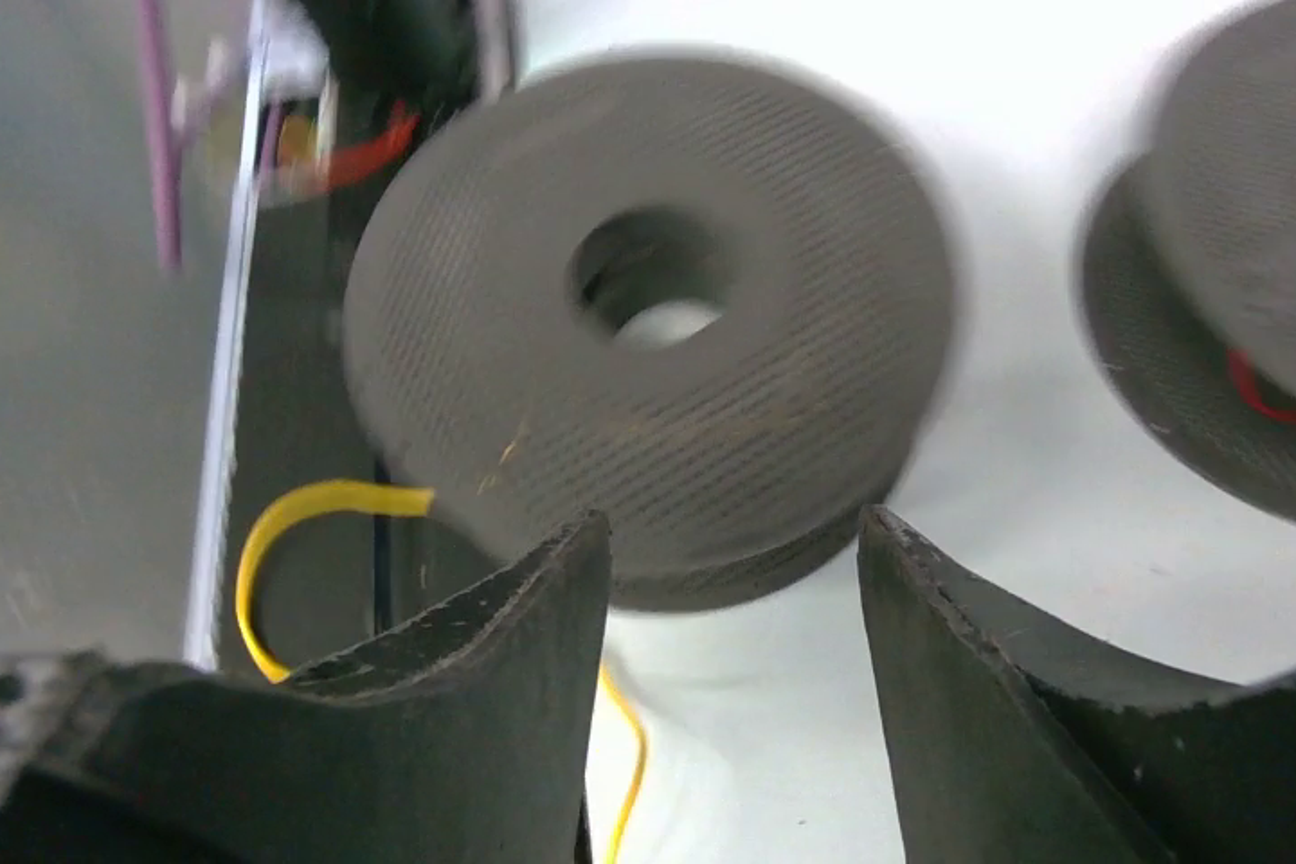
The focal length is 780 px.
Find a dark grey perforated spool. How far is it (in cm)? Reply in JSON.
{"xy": [726, 436], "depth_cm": 22.9}
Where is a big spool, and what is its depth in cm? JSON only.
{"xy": [1287, 238], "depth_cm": 24.9}
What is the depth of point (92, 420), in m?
0.304
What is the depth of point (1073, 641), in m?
0.085
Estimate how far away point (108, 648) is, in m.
0.268
